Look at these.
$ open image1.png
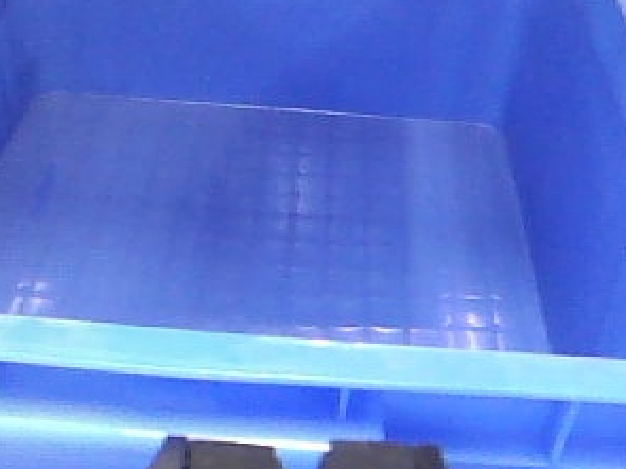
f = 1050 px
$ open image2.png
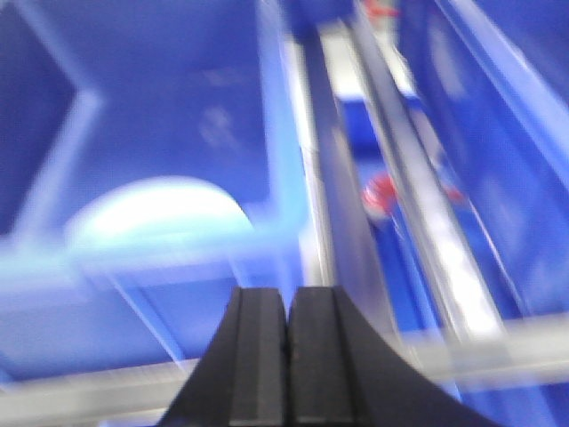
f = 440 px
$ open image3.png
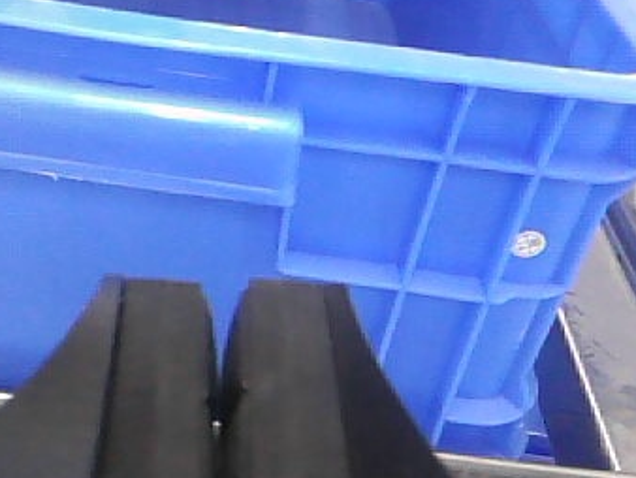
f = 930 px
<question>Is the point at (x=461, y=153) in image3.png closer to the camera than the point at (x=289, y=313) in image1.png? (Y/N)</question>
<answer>Y</answer>
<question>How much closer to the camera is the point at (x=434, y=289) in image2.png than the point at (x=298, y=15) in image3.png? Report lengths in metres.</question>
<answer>0.23 metres</answer>
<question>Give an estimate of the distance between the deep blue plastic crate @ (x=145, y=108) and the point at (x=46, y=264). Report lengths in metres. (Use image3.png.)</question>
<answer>0.07 metres</answer>
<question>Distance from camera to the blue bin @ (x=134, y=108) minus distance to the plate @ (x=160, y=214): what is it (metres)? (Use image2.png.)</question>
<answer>0.19 metres</answer>
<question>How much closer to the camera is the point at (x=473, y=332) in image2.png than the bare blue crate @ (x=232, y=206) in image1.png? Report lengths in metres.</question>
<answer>0.23 metres</answer>
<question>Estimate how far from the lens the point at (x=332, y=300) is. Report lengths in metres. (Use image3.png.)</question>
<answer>0.12 metres</answer>
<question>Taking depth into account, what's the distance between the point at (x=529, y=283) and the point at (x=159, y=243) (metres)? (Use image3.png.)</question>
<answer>0.12 metres</answer>
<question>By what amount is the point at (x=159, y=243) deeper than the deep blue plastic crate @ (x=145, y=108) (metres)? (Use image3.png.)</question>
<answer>0.04 metres</answer>
